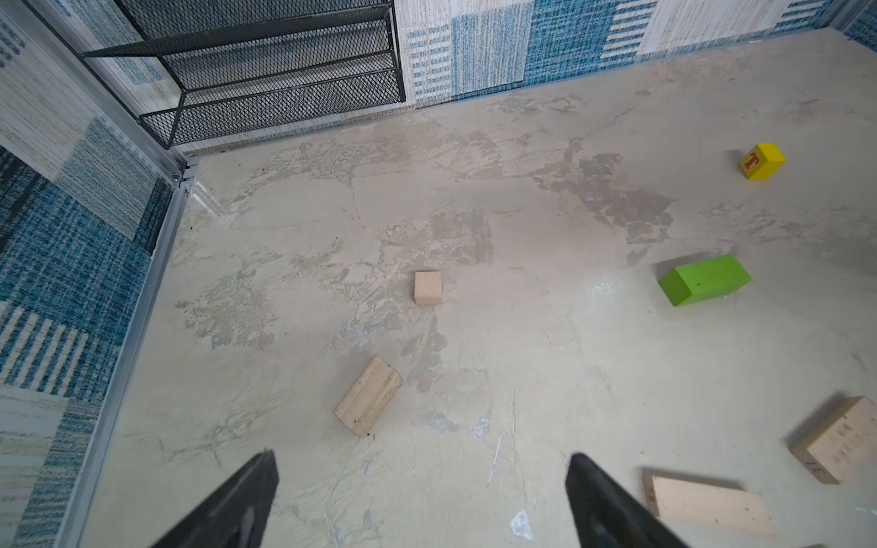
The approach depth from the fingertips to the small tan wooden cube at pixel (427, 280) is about 23.2cm.
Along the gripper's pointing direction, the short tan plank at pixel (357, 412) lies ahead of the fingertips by 12.5cm.
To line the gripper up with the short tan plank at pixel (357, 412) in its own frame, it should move 5.3cm to the left and 14.0cm down.
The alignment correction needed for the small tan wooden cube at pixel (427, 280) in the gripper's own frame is 1.0cm to the right and 7.8cm down.
